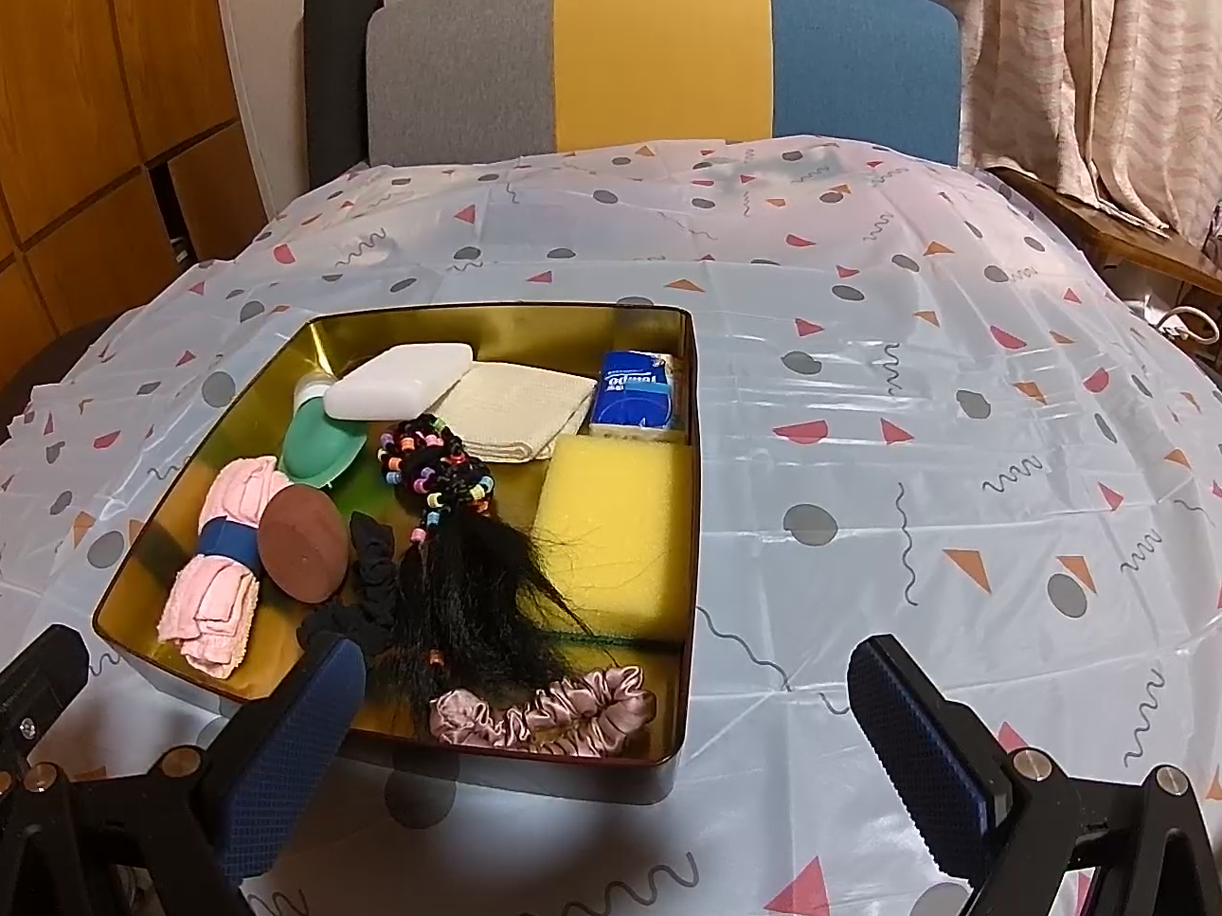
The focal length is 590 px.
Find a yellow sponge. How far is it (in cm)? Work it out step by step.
Pixel: (615, 526)
Edge pixels: (533, 531), (691, 544)
Size in pixels = √((691 - 533)² + (544 - 531)²) = 159 px
Actual size ≈ 6.8 cm
Distance from the camera = focal length · actual size / size in pixels = 590 · 6.8 / 159 = 25.2 cm
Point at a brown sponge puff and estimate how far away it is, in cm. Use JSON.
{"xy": [304, 542], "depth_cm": 24.5}
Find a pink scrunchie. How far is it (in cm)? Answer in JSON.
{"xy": [544, 710], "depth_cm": 20.6}
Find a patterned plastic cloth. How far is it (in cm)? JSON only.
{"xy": [989, 422], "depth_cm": 36.2}
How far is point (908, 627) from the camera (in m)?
0.251
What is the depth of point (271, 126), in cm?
115.2
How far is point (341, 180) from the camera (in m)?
0.837
